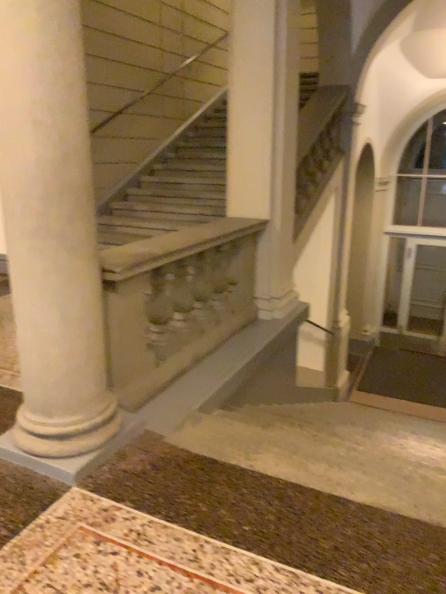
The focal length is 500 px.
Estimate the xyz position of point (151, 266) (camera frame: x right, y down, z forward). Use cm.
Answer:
(-42, -14, 292)

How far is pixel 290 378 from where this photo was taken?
187 inches

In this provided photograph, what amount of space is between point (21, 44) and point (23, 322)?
113 centimetres

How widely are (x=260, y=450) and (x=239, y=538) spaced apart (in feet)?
1.88

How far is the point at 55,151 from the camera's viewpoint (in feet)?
6.64

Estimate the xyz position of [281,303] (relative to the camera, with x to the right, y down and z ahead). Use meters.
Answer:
(0.53, 0.12, 4.51)

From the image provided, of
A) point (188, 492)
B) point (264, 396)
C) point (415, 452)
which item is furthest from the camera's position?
point (264, 396)

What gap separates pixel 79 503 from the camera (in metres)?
2.09

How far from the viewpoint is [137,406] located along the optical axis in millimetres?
2873

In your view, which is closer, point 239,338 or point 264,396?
point 239,338

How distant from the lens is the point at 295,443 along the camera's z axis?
256cm

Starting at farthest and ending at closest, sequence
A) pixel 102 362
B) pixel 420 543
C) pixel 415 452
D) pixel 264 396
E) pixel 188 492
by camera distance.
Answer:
pixel 264 396 → pixel 415 452 → pixel 102 362 → pixel 188 492 → pixel 420 543

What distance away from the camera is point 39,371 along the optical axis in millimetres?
2268

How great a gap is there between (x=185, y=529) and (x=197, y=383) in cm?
131

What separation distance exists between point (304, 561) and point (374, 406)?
125 inches

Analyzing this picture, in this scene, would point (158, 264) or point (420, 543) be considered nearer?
point (420, 543)

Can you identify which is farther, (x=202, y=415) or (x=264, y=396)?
(x=264, y=396)

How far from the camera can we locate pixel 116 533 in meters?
1.93

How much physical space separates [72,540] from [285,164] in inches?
128

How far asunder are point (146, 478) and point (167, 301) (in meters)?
1.26

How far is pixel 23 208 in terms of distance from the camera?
205cm

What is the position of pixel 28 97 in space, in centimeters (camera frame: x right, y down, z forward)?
(-76, -75, 195)

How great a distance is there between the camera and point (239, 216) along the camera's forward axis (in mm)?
4312
